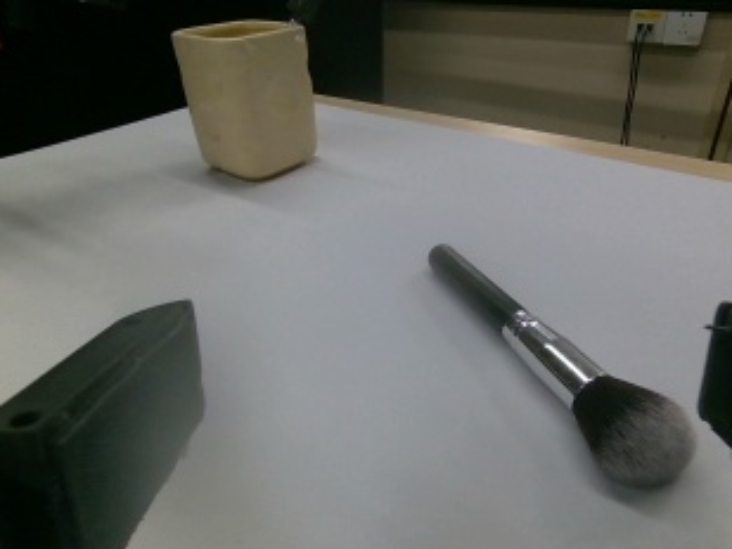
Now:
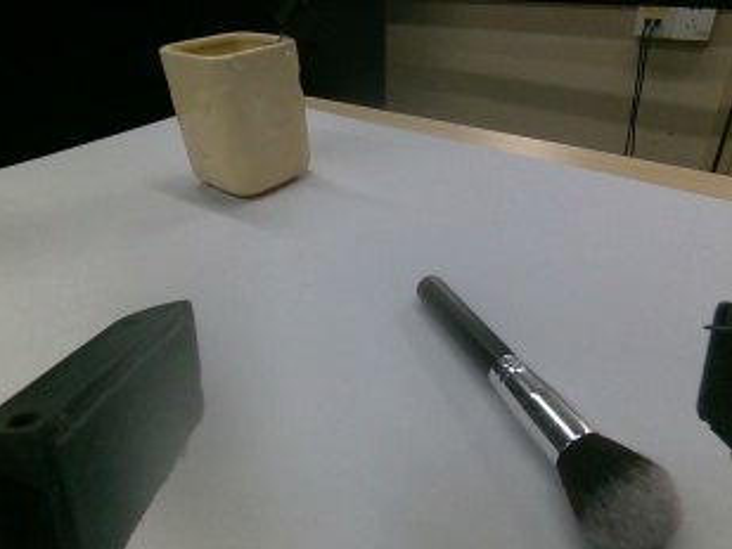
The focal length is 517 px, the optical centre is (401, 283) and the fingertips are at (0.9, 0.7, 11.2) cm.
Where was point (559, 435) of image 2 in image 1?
[573, 380]
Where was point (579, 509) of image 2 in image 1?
[596, 444]
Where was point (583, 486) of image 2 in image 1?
[601, 419]
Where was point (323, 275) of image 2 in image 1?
[334, 249]
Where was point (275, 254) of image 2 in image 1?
[286, 231]
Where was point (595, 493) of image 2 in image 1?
[612, 425]
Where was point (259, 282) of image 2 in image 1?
[271, 256]
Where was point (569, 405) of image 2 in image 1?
[581, 352]
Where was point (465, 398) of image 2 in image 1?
[479, 357]
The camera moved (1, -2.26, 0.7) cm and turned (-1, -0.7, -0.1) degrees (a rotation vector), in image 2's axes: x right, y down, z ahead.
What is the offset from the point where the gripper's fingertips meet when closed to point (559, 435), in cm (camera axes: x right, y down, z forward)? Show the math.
In image 1: (573, 380)
Lens distortion: small
Without the rotation = (573, 380) rotated by (1, 0.7, 0.1) degrees = (579, 371)
Parallax in y = 371 - 435 = -64 px
Pixels from centre = 371 - 283 = 88 px
Depth = (focal length * move down - pixels from centre * move ahead) / parallax = (517 * (-2.26) - 88 * 0.7) / (-64) = (-1168.42 - 61.6) / (-64) = -1230.02 / (-64) = 19.2 cm
Right of the camera = (x - centre x) * depth / focal length = (559 - 401) * 19.2 / 517 = 5.9 cm
Down from the camera = (y - centre y) * depth / focal length = (435 - 283) * 19.2 / 517 = 5.6 cm
Offset = (right, down, depth) - fingertips = (5.9, 5.6, 19.2) - (0.9, 0.7, 11.2) = (5.0, 4.9, 8.0) cm
Would closing now pinch that exact spot? no
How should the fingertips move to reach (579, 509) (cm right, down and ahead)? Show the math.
In image 1: (596, 444)
Lens distortion: small
Without the rotation = (596, 444) rotated by (1, 0.7, 0.1) degrees = (602, 435)
Parallax in y = 435 - 509 = -74 px
Pixels from centre = 435 - 283 = 152 px
Depth = (focal length * move down - pixels from centre * move ahead) / parallax = (517 * (-2.26) - 152 * 0.7) / (-74) = (-1168.42 - 106.4) / (-74) = -1274.82 / (-74) = 17.2 cm
Right of the camera = (x - centre x) * depth / focal length = (579 - 401) * 17.2 / 517 = 5.9 cm
Down from the camera = (y - centre y) * depth / focal length = (509 - 283) * 17.2 / 517 = 7.5 cm
Offset = (right, down, depth) - fingertips = (5.9, 7.5, 17.2) - (0.9, 0.7, 11.2) = (5.0, 6.8, 6.0) cm
Would closing now pinch that exact spot? no
